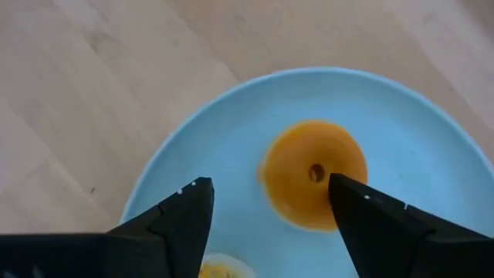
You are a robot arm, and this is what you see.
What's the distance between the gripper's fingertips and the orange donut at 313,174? I'd put it at 2.0 cm.
